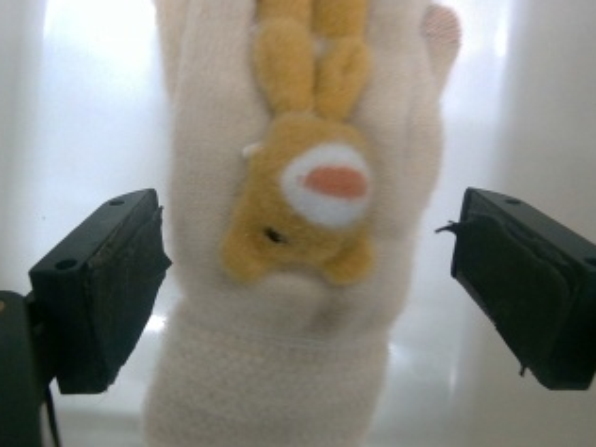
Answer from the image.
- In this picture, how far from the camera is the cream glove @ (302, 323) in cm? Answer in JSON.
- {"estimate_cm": 10.1}
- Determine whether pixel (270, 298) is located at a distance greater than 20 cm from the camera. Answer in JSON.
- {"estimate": false}
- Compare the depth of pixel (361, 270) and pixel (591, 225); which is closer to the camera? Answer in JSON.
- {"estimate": "pixel (361, 270)"}
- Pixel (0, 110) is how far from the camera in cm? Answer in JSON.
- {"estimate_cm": 13.4}
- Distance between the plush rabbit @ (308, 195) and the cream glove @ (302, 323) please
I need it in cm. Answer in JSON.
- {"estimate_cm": 3.2}
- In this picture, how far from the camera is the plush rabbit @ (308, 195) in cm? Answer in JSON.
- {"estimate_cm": 10.2}
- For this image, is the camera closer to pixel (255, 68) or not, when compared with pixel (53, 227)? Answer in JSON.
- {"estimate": true}
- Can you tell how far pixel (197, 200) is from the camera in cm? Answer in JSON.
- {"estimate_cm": 9.9}
